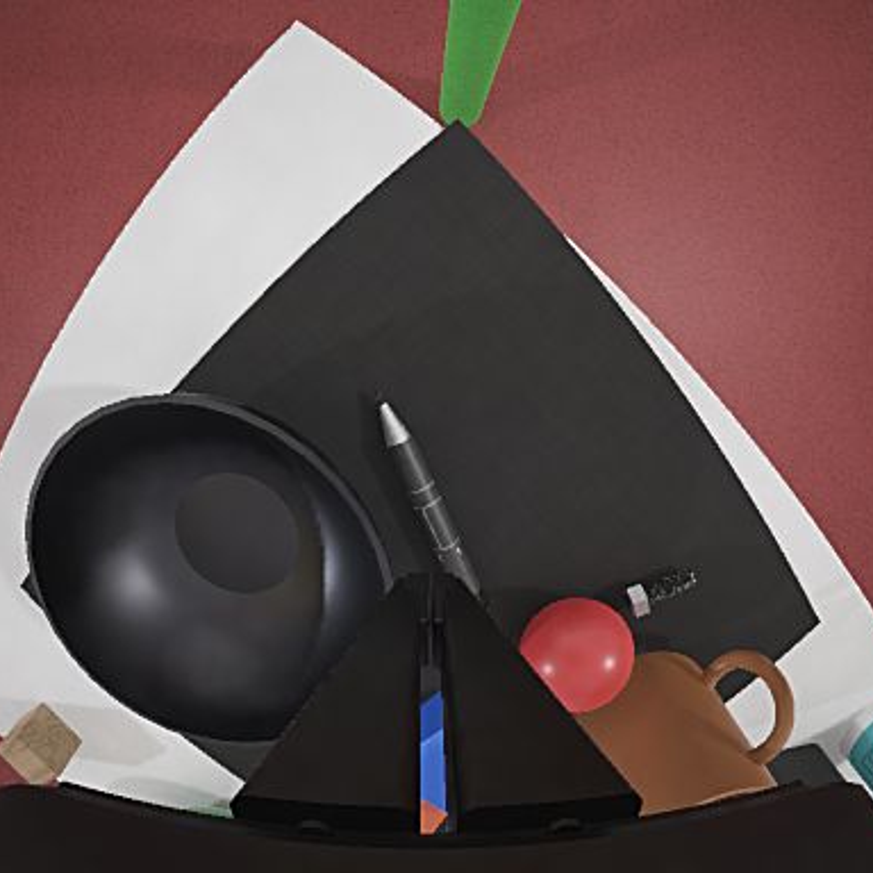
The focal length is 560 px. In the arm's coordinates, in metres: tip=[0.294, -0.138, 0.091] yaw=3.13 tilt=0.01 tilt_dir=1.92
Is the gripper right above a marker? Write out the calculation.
Marker: pixel (426, 501)
Where the gripper would land: (426, 490)
Gap right in the picture ≈ 0.000 m
Gap up in the picture ≈ -0.005 m
Picture right, in the arm's axes = (cos(yaw), sin(yaw)) = (cos(3.13), sin(3.13)) = (-1.000, 0.012)
Picture up, in the arm's axes = (-sin(yaw), cos(yaw)) = (-0.012, -1.000)
Move = gap right × picture right + gap up × picture up = 0.000 × (-1.000, 0.012) + (-0.005) × (-0.012, -1.000) = (0.000, 0.005) m
New position = tip + move = (0.294, -0.138) + (0.000, 0.005) = (0.294, -0.133) m
Distance to move = √(0.000² + 0.005²) = 0.005 m
Lined up (within 0.02 m)? 0.005 < 0.02, so yes
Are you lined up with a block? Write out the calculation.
Block: pixel (39, 746)
Where the gripper would land: (426, 490)
Gap right in the picture ≈ -0.255 m
Gap up in the picture ≈ -0.188 m
Picture right, in the arm's axes = (cos(yaw), sin(yaw)) = (cos(3.13), sin(3.13)) = (-1.000, 0.012)
Picture up, in the arm's axes = (-sin(yaw), cos(yaw)) = (-0.012, -1.000)
Move = gap right × picture right + gap up × picture up = -0.255 × (-1.000, 0.012) + (-0.188) × (-0.012, -1.000) = (0.257, 0.185) m
New position = tip + move = (0.294, -0.138) + (0.257, 0.185) = (0.551, 0.047) m
Distance to move = √(0.257² + 0.185²) = 0.317 m
Lined up (within 0.02 m)? 0.317 ≥ 0.02, so no
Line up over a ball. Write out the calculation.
Ball: pixel (580, 651)
Where the gripper would land: (426, 490)
Gap right in the picture ≈ 0.068 m
Gap up in the picture ≈ -0.061 m
Picture right, in the arm's axes = (cos(yaw), sin(yaw)) = (cos(3.13), sin(3.13)) = (-1.000, 0.012)
Picture up, in the arm's axes = (-sin(yaw), cos(yaw)) = (-0.012, -1.000)
Move = gap right × picture right + gap up × picture up = 0.068 × (-1.000, 0.012) + (-0.061) × (-0.012, -1.000) = (-0.067, 0.062) m
New position = tip + move = (0.294, -0.138) + (-0.067, 0.062) = (0.227, -0.076) m
Distance to move = √((-0.067)² + 0.062²) = 0.091 m
Lined up before the move (within 0.02 m)? 0.091 ≥ 0.02, so no
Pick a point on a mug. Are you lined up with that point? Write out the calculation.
Mug: pixel (687, 730)
Where the gripper would land: (426, 490)
Gap right in the picture ≈ 0.125 m
Gap up in the picture ≈ -0.104 m
Picture right, in the arm's axes = (cos(yaw), sin(yaw)) = (cos(3.13), sin(3.13)) = (-1.000, 0.012)
Picture up, in the arm's axes = (-sin(yaw), cos(yaw)) = (-0.012, -1.000)
Move = gap right × picture right + gap up × picture up = 0.125 × (-1.000, 0.012) + (-0.104) × (-0.012, -1.000) = (-0.124, 0.105) m
New position = tip + move = (0.294, -0.138) + (-0.124, 0.105) = (0.170, -0.033) m
Distance to move = √((-0.124)² + 0.105²) = 0.162 m
Lined up (within 0.02 m)? 0.162 ≥ 0.02, so no
